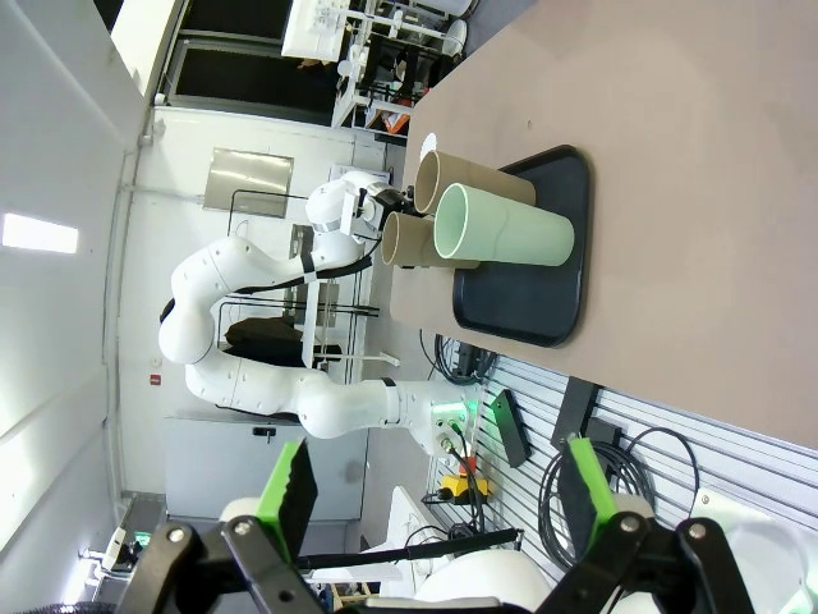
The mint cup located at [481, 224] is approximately 0.075 m in width.
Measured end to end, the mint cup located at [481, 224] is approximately 0.174 m.
